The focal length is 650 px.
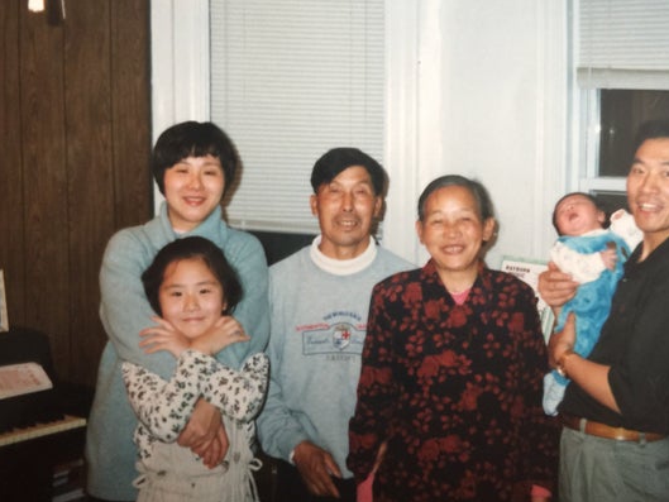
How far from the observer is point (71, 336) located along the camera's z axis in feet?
8.43

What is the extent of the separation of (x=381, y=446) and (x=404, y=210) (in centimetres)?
116

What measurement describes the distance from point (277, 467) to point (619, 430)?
0.96 metres

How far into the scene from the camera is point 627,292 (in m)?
1.80

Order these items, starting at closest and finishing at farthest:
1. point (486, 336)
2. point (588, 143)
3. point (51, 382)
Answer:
point (486, 336) < point (51, 382) < point (588, 143)

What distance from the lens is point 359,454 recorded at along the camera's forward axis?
174cm

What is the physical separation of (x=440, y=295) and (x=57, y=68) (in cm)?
171

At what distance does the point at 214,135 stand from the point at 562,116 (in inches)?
53.2

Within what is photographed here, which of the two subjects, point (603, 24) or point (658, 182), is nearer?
point (658, 182)

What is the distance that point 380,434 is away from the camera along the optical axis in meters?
1.74

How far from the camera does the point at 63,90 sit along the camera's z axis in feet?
8.07

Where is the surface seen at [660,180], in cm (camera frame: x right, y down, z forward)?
(87, -19, 178)

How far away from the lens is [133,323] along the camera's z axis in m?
1.80

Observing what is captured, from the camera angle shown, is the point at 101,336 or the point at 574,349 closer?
the point at 574,349

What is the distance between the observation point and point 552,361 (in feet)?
6.14

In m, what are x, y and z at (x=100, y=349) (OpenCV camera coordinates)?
(-0.96, 0.41, 2.66)

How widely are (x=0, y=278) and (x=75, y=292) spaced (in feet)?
1.12

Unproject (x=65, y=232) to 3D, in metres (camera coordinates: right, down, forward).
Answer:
(-1.05, -0.07, 2.50)

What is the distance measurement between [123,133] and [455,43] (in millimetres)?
1378

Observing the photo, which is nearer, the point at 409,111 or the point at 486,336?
the point at 486,336

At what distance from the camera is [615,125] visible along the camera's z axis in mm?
2537

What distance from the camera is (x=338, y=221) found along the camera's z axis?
1958mm

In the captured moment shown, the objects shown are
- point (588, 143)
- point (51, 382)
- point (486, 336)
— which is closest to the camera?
point (486, 336)
